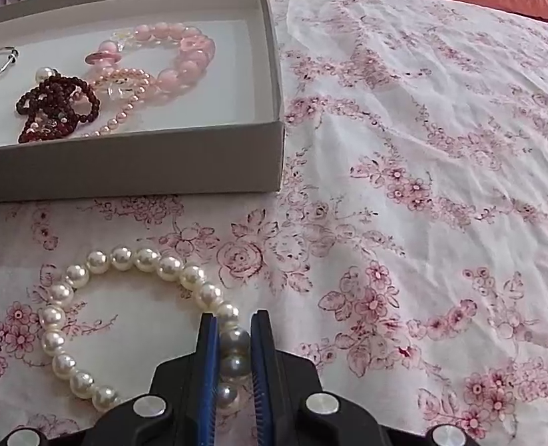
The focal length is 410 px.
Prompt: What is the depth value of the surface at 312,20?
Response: Close to 0.286 m.

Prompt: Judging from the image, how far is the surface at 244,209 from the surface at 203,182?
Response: 0.019 m or so.

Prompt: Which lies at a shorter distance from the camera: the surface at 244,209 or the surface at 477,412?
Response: The surface at 477,412, I think.

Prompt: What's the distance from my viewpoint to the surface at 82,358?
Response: Roughly 0.120 m from the viewpoint.

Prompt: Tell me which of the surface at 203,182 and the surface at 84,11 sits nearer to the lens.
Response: Looks like the surface at 203,182.

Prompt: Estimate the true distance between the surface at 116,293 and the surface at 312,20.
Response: 0.248 m

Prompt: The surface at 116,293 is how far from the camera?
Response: The depth is 0.137 m.

